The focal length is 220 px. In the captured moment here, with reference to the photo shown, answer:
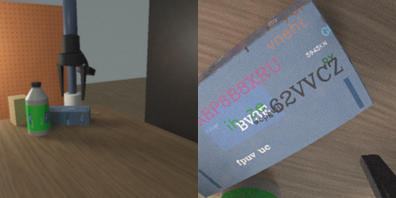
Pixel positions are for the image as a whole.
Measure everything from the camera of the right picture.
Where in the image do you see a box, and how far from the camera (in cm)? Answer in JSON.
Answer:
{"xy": [259, 102], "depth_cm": 12.4}

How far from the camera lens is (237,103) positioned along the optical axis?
0.123 metres

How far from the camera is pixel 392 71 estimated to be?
0.179 meters

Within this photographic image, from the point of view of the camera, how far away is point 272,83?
120mm

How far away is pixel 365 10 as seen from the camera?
155 mm

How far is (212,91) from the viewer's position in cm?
11.8
